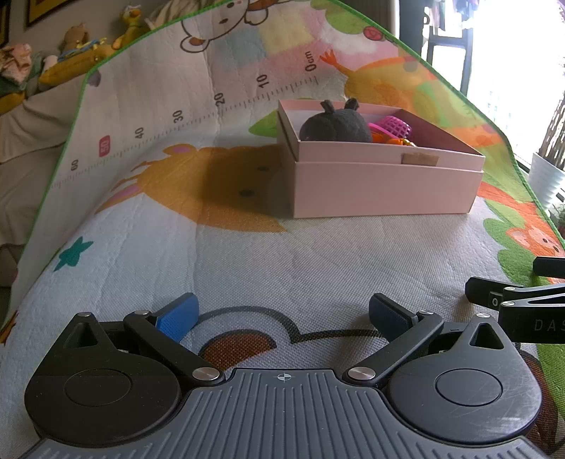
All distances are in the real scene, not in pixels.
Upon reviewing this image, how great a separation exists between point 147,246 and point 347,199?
0.541 feet

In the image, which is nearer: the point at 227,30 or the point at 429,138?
the point at 429,138

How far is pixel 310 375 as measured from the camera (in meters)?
0.06

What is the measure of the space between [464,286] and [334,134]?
0.19m

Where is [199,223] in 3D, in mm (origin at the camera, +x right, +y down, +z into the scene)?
(-71, -8, 216)

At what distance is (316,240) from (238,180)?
0.12 meters

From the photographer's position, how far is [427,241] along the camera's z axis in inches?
7.91

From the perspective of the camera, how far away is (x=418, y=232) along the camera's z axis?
0.21 meters

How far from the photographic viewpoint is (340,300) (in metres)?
0.16

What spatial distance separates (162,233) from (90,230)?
0.264 ft

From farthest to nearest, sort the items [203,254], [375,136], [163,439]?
[375,136], [203,254], [163,439]

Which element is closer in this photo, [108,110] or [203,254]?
[203,254]

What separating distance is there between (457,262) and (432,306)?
0.191 feet

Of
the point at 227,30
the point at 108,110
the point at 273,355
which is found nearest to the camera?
the point at 273,355

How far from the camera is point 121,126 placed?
0.50 metres

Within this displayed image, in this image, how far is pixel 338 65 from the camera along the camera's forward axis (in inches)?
16.75

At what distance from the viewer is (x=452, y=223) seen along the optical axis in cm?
22.2

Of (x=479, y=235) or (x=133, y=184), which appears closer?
(x=479, y=235)

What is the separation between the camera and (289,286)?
16.6 cm

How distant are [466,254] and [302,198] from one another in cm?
15.1

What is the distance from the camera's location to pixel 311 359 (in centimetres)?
12.6

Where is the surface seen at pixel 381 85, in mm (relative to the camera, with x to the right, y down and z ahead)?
(187, -280, 421)

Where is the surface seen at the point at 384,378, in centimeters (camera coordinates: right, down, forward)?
(2.7, 3.9, 6.0)
